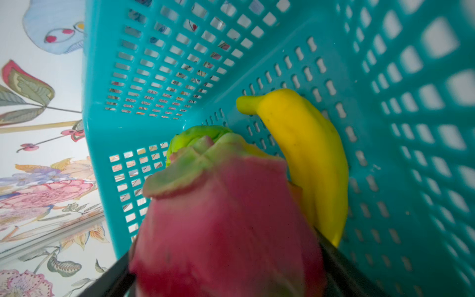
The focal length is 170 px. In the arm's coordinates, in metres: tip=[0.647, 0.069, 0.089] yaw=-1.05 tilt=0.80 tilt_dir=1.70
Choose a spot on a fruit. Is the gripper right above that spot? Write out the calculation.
Fruit: at (305, 135)
Going straight down, the gripper lands at: (283, 191)
Offset right in the picture ≈ 0.023 m
Offset up in the picture ≈ 0.052 m
Picture right, in the arm's axes = (cos(yaw), sin(yaw)) = (cos(-1.05), sin(-1.05)) = (0.498, -0.867)
Picture up, in the arm's axes = (-sin(yaw), cos(yaw)) = (0.867, 0.498)
Move = offset right · picture right + offset up · picture up = 0.023 · (0.498, -0.867) + 0.052 · (0.867, 0.498) = (0.057, 0.006) m
Target = tip + move = (0.647, 0.069) + (0.057, 0.006) = (0.704, 0.075) m
Distance to move = √(0.057² + 0.006²) = 0.057 m
Lined up (within 0.02 m)? 0.057 ≥ 0.02, so no
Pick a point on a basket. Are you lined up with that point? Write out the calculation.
Basket: at (201, 67)
Going straight down, the gripper lands at: (283, 191)
Offset right in the picture ≈ -0.062 m
Offset up in the picture ≈ 0.098 m
Picture right, in the arm's axes = (cos(yaw), sin(yaw)) = (cos(-1.05), sin(-1.05)) = (0.498, -0.867)
Picture up, in the arm's axes = (-sin(yaw), cos(yaw)) = (0.867, 0.498)
Move = offset right · picture right + offset up · picture up = -0.062 · (0.498, -0.867) + 0.098 · (0.867, 0.498) = (0.054, 0.103) m
Target = tip + move = (0.647, 0.069) + (0.054, 0.103) = (0.701, 0.172) m
Distance to move = √(0.054² + 0.103²) = 0.116 m
Lined up (within 0.02 m)? 0.116 ≥ 0.02, so no
